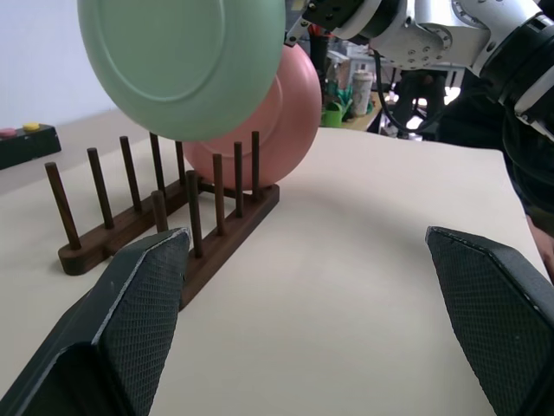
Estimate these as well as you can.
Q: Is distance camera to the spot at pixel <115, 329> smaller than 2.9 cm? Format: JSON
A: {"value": false}
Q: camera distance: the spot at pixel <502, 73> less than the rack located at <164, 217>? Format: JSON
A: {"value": false}
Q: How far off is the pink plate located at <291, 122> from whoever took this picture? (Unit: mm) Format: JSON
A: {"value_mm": 341}
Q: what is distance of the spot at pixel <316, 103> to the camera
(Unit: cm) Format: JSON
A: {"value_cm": 35.8}
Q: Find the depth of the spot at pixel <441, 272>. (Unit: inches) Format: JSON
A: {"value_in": 3.7}
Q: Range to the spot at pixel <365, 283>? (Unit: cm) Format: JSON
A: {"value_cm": 28.8}
